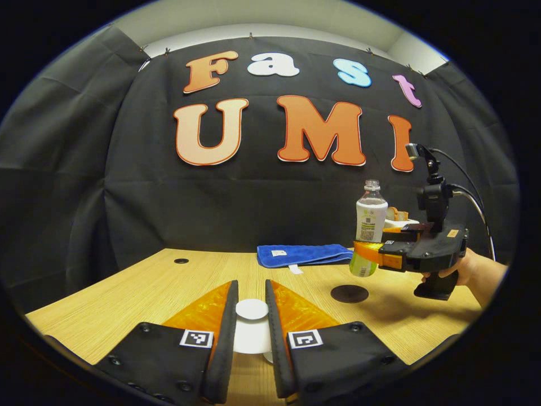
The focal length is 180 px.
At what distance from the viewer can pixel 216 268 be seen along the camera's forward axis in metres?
0.534

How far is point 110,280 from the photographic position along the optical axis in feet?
0.970

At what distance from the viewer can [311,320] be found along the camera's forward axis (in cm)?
8.5

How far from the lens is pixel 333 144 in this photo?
64.3 cm

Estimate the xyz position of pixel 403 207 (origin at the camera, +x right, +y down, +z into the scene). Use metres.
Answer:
(0.583, 0.017, 0.627)

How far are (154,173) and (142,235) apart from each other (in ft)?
1.007

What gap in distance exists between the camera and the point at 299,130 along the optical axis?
2.093 feet

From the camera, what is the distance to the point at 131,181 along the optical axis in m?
0.577

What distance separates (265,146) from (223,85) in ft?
1.236

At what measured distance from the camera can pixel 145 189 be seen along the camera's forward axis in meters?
0.605

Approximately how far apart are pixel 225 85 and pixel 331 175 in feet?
2.004

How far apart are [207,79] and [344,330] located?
3.025ft

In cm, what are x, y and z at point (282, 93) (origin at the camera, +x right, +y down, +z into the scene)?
(6.2, -51.4, 62.5)

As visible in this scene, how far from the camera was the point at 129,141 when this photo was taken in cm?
55.4

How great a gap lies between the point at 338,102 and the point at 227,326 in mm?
851

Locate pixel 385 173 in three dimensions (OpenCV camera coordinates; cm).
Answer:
(47.9, -13.6, 63.2)

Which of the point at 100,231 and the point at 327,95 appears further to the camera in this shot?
the point at 327,95

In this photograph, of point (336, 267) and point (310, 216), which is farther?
point (310, 216)

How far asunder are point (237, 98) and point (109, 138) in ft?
1.965

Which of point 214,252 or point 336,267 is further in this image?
point 214,252

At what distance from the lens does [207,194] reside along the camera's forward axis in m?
0.653
